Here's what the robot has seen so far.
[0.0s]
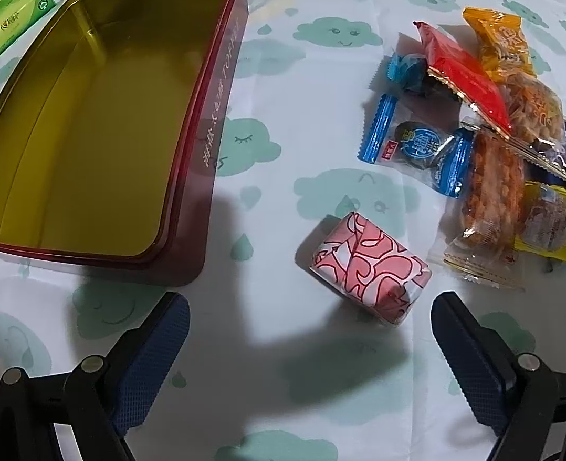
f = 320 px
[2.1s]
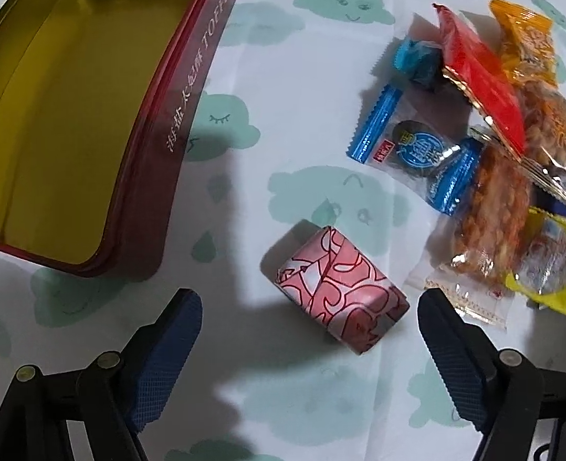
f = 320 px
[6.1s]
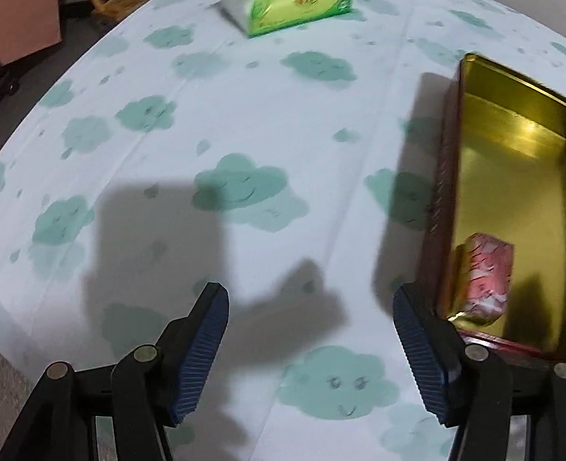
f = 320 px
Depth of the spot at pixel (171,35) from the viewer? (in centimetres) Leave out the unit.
31.6
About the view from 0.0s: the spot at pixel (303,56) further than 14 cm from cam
Yes
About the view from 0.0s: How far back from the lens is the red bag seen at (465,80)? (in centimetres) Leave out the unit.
13.8
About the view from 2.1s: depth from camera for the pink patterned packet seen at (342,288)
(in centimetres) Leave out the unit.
12.0
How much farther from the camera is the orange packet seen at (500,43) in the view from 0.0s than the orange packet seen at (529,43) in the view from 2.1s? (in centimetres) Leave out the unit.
3.0
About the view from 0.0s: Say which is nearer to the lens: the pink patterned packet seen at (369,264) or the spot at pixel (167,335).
spot at pixel (167,335)
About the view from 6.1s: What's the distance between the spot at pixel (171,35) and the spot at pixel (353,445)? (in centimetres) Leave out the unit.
42.3
